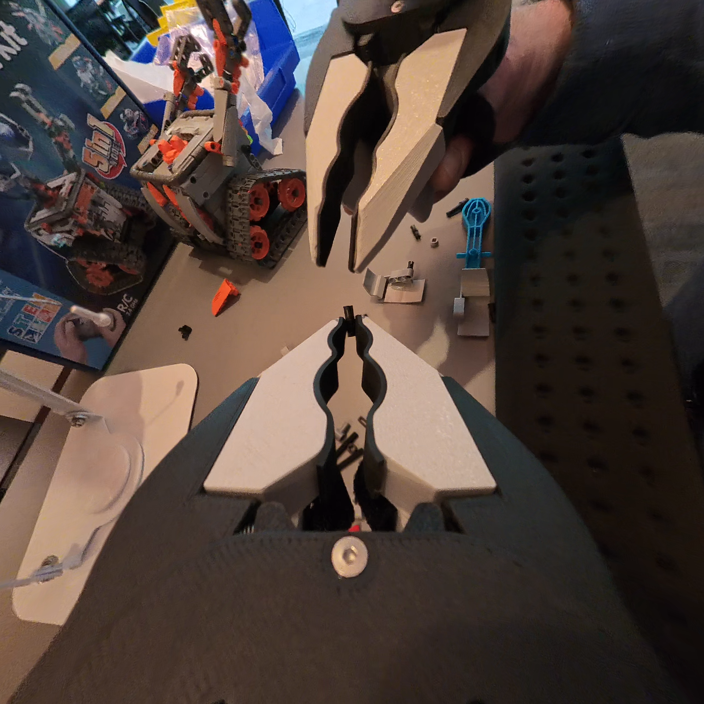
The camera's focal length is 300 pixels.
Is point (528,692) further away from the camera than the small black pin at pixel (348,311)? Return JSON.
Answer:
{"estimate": false}
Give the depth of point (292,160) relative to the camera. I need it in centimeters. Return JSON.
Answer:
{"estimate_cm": 42.2}
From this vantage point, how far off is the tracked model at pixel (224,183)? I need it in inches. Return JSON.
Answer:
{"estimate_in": 11.9}
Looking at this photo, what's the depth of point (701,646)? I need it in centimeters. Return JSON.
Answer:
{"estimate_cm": 13.2}
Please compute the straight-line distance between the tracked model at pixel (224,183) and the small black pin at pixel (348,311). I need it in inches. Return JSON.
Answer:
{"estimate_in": 10.1}
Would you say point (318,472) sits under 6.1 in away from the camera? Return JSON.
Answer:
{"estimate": true}
